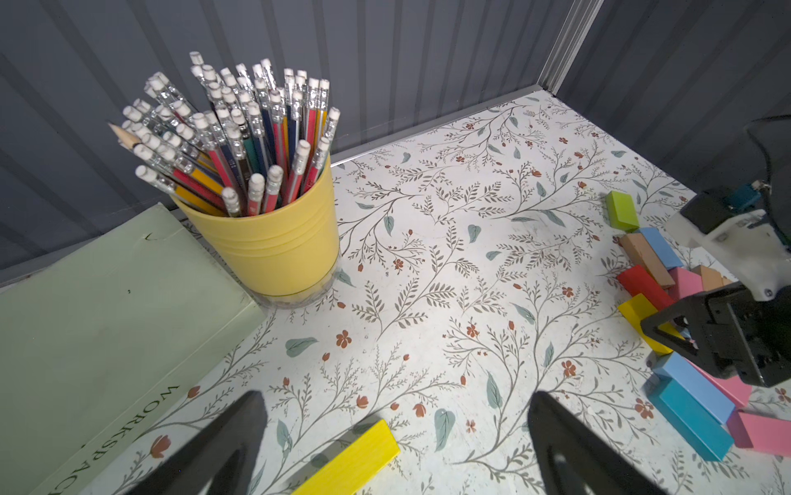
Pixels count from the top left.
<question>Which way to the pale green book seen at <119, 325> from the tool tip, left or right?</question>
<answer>Left.</answer>
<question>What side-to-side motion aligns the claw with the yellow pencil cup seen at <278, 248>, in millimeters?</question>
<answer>Left 89mm.</answer>
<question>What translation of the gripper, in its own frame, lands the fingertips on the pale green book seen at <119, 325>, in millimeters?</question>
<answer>Left 248mm, down 84mm, forward 129mm.</answer>
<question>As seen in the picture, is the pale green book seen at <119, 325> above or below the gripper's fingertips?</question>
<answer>Above.</answer>
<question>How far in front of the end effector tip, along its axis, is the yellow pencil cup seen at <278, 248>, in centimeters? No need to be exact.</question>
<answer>13cm.</answer>
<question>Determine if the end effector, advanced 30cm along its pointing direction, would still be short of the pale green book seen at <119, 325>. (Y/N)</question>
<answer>N.</answer>
